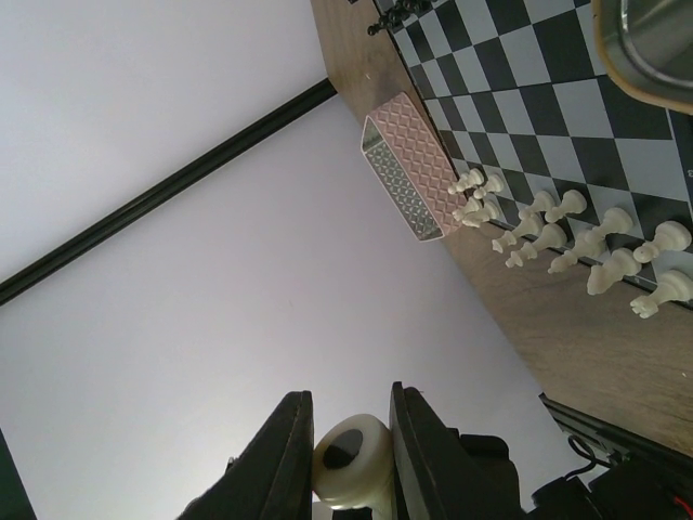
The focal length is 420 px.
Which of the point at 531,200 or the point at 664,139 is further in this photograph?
the point at 531,200

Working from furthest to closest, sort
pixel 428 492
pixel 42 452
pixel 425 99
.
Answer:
1. pixel 42 452
2. pixel 425 99
3. pixel 428 492

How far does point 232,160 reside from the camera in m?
0.892

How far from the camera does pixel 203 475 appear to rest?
78.7 centimetres

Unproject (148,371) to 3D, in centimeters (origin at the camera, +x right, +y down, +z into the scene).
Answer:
(-38.7, 22.0, 83.1)

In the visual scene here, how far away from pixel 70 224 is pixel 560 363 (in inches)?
34.86

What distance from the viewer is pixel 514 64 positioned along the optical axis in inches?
9.74

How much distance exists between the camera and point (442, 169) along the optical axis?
1.597 feet

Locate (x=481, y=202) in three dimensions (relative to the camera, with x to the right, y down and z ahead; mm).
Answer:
(136, -58, 421)

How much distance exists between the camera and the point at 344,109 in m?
0.887

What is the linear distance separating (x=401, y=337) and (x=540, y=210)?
52.6 centimetres

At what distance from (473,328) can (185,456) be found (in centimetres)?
59.4

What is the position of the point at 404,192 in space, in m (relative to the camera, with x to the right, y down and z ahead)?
(0.093, -0.105, 0.655)

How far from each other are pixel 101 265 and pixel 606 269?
91.7 centimetres

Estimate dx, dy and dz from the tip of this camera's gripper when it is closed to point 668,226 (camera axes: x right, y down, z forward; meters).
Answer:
(0.157, -0.051, 0.110)

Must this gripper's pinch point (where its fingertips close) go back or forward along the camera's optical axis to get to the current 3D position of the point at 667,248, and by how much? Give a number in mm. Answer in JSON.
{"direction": "forward", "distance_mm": 111}

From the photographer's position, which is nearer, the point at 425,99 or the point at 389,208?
the point at 425,99

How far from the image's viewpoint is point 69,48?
1.718 feet

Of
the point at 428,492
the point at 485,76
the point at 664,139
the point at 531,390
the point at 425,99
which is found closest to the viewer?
the point at 428,492

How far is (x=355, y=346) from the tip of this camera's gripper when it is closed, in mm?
717

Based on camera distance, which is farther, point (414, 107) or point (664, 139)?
point (414, 107)

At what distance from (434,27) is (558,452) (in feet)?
2.383

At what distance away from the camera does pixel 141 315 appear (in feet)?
2.797

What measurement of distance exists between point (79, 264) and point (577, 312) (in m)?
0.920

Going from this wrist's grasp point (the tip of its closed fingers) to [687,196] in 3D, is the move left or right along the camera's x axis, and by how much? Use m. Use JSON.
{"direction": "right", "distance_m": 0.154}

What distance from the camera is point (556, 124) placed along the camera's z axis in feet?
0.802

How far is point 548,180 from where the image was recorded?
0.285 m
